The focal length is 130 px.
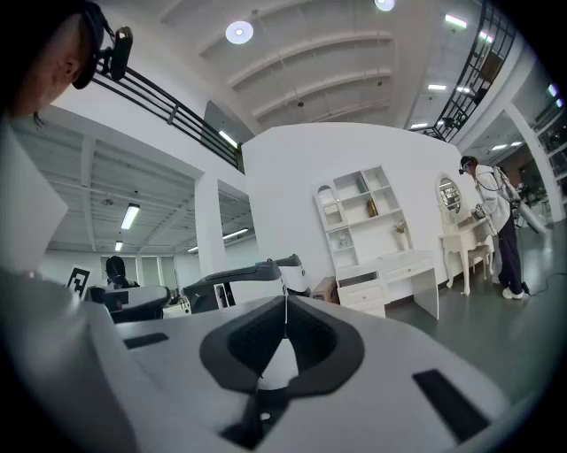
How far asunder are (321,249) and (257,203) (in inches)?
54.45

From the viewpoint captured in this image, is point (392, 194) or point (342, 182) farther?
point (342, 182)

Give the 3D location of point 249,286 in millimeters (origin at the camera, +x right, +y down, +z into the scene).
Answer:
(-218, 346, 756)

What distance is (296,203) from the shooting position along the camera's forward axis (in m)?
2.10

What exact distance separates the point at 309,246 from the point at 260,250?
2.823 ft

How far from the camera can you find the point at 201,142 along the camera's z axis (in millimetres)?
1829

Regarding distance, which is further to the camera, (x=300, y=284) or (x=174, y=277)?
(x=174, y=277)

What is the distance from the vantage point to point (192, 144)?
1.44m

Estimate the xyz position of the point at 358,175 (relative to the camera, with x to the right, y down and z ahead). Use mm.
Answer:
(992, -729, 1624)

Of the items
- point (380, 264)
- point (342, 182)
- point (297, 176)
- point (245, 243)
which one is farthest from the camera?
point (245, 243)

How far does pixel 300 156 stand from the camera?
2169 mm

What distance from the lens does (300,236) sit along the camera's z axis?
6.596 feet

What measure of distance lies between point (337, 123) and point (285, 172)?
1.36 meters

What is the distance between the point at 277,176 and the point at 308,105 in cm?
443.3

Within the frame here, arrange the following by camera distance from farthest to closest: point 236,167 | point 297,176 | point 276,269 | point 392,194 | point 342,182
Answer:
point 236,167
point 297,176
point 342,182
point 392,194
point 276,269

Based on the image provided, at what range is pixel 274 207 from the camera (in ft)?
7.34

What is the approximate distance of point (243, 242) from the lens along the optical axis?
5067 millimetres

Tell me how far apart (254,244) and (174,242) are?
137.76 inches

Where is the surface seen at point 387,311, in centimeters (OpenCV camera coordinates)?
(139.4, 113.7, 138.9)

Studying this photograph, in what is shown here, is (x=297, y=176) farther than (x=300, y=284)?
Yes

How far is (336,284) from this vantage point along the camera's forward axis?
150.7cm

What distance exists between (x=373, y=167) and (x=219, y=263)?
7.464 ft

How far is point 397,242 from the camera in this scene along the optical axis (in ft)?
4.93
